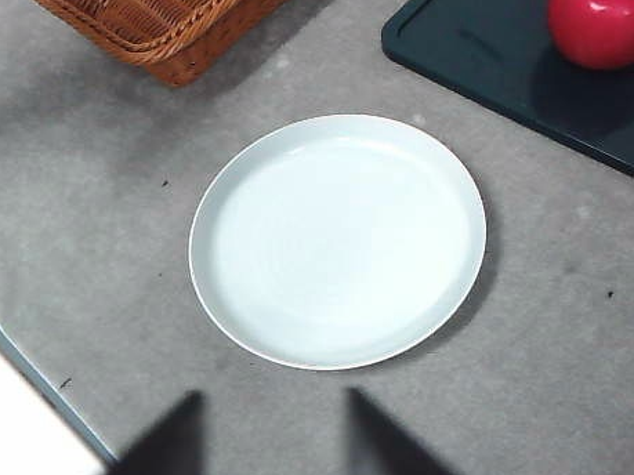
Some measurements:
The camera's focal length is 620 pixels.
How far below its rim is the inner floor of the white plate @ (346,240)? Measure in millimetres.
12 mm
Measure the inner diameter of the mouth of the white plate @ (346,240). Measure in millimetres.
174 mm
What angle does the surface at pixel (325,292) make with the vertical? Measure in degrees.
90 deg
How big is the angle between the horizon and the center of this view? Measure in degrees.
58 deg
